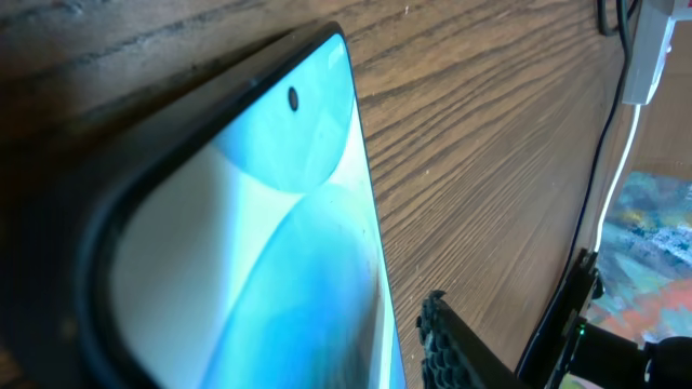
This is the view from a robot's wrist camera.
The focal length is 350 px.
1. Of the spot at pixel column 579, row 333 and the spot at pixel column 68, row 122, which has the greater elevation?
The one that's higher is the spot at pixel column 579, row 333.
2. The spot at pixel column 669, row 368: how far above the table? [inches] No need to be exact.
Relative to the table, the height of the spot at pixel column 669, row 368 is 4 inches.
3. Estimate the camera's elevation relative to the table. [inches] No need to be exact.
The lens's height over the table is 3 inches.
